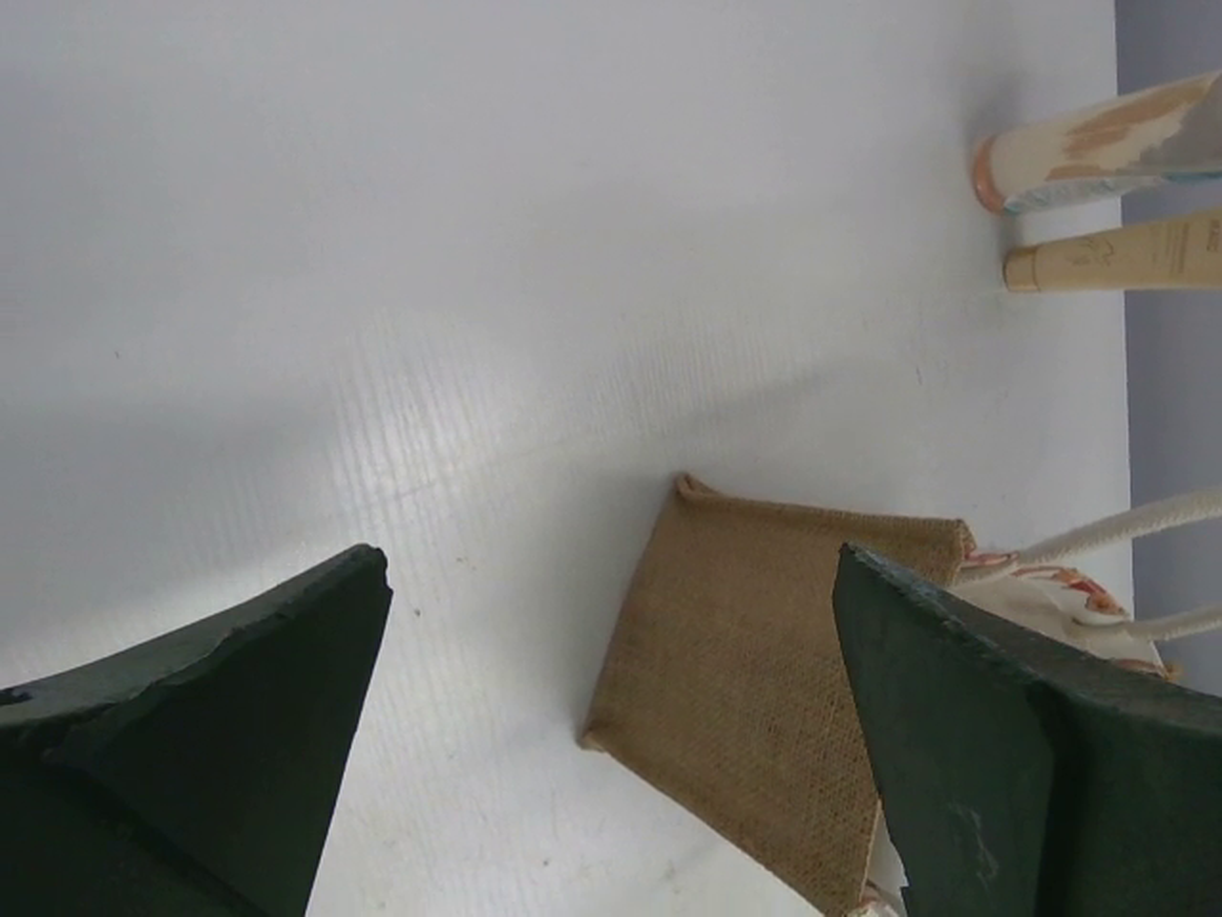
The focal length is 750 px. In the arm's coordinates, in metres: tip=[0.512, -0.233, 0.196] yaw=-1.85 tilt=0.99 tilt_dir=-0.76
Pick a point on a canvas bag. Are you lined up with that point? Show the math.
Canvas bag: at (722, 698)
Where the gripper would land, going straight down: (367, 496)
Offset right in the image ≈ 0.118 m
Offset up in the image ≈ -0.081 m
Image right, in the arm's axes = (cos(yaw), sin(yaw)) = (cos(-1.85), sin(-1.85)) = (-0.276, -0.961)
Image up, in the arm's axes = (-sin(yaw), cos(yaw)) = (0.961, -0.276)
Move = offset right × image right + offset up × image up = 0.118 × (-0.276, -0.961) + (-0.081) × (0.961, -0.276) = (-0.110, -0.091) m
Target = tip + move = (0.512, -0.233) + (-0.110, -0.091) = (0.402, -0.324) m
Distance to move = √((-0.110)² + (-0.091)²) = 0.143 m
Lined up (within 0.02 m)? 0.143 ≥ 0.02, so no
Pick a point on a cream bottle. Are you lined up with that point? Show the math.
Cream bottle: at (1148, 138)
Where the gripper would land, going straight down: (367, 496)
Offset right in the image ≈ 0.392 m
Offset up in the image ≈ 0.186 m
Image right, in the arm's axes = (cos(yaw), sin(yaw)) = (cos(-1.85), sin(-1.85)) = (-0.276, -0.961)
Image up, in the arm's axes = (-sin(yaw), cos(yaw)) = (0.961, -0.276)
Move = offset right × image right + offset up × image up = 0.392 × (-0.276, -0.961) + 0.186 × (0.961, -0.276) = (0.071, -0.428) m
Target = tip + move = (0.512, -0.233) + (0.071, -0.428) = (0.583, -0.661) m
Distance to move = √(0.071² + (-0.428)²) = 0.434 m
Lined up (within 0.02 m)? 0.434 ≥ 0.02, so no
